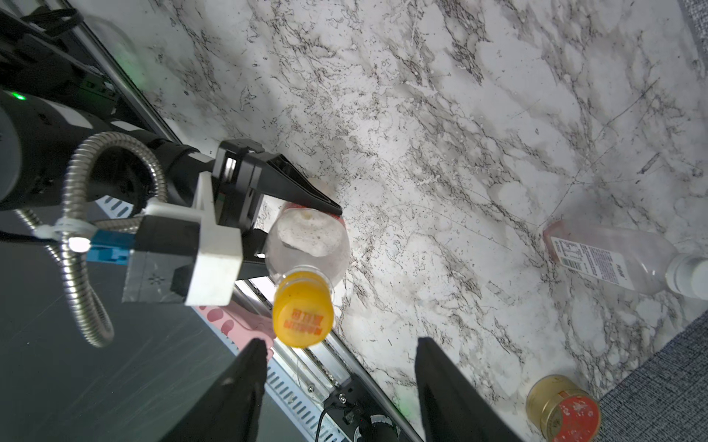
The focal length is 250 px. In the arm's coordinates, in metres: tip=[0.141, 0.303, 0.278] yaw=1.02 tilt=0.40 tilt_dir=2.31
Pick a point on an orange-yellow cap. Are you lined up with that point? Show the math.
Orange-yellow cap: at (303, 310)
Going straight down, the gripper lands at: (340, 319)
Offset right in the picture ≈ -0.018 m
Offset up in the picture ≈ 0.006 m
Picture right, in the arm's axes = (cos(yaw), sin(yaw)) = (cos(1.02), sin(1.02)) = (0.523, 0.852)
Picture up, in the arm's axes = (-sin(yaw), cos(yaw)) = (-0.852, 0.523)
Move = offset right · picture right + offset up · picture up = -0.018 · (0.523, 0.852) + 0.006 · (-0.852, 0.523) = (-0.015, -0.012) m
Goal = tip + move = (0.141, 0.303) + (-0.015, -0.012) = (0.126, 0.291) m
Distance to move = √((-0.015)² + (-0.012)²) = 0.019 m
Lined up (within 0.02 m)? 0.019 < 0.02, so yes
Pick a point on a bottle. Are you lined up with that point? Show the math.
Bottle: at (630, 258)
Going straight down, the gripper lands at: (340, 319)
Offset right in the picture ≈ 0.343 m
Offset up in the picture ≈ -0.009 m (measured parallel to the ground, though from here the point appears above the landing spot)
Picture right, in the arm's axes = (cos(yaw), sin(yaw)) = (cos(1.02), sin(1.02)) = (0.523, 0.852)
Picture up, in the arm's axes = (-sin(yaw), cos(yaw)) = (-0.852, 0.523)
Move = offset right · picture right + offset up · picture up = 0.343 · (0.523, 0.852) + (-0.009) · (-0.852, 0.523) = (0.187, 0.288) m
Goal = tip + move = (0.141, 0.303) + (0.187, 0.288) = (0.328, 0.591) m
Distance to move = √(0.187² + 0.288²) = 0.343 m
Lined up (within 0.02 m)? 0.343 ≥ 0.02, so no
